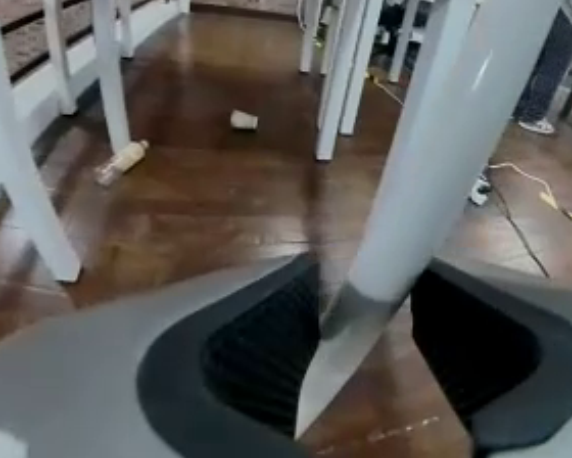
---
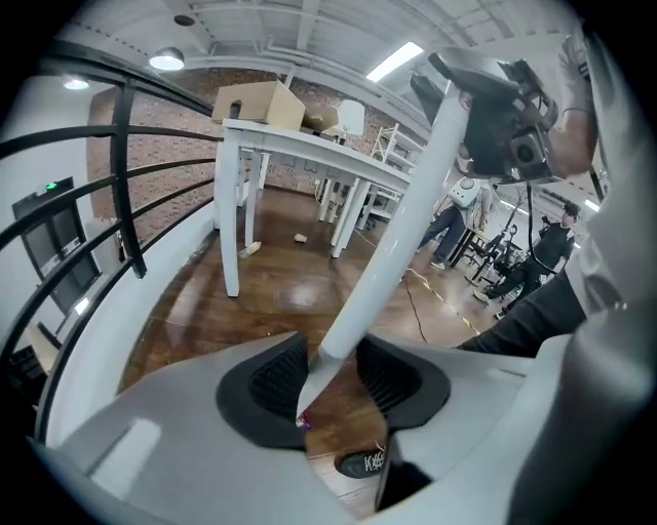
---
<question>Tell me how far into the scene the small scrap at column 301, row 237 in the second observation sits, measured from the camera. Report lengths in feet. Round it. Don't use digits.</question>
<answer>five feet</answer>
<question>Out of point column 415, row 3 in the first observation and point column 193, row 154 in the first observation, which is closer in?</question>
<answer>point column 193, row 154 in the first observation</answer>
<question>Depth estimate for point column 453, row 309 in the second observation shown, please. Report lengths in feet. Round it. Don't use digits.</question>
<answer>four feet</answer>
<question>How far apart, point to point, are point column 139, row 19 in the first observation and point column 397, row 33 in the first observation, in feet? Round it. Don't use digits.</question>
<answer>seven feet</answer>
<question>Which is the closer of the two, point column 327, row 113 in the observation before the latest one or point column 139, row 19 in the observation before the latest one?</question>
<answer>point column 327, row 113 in the observation before the latest one</answer>
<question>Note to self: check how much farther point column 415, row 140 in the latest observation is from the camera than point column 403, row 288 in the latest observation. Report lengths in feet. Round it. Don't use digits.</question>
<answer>six feet</answer>
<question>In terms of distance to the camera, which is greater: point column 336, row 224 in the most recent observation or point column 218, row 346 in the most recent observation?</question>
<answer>point column 336, row 224 in the most recent observation</answer>
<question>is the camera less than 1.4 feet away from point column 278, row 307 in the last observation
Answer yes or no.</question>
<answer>no</answer>
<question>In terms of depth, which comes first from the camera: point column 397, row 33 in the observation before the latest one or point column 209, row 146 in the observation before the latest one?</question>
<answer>point column 209, row 146 in the observation before the latest one</answer>
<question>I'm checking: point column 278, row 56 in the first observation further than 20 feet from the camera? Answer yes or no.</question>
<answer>no</answer>
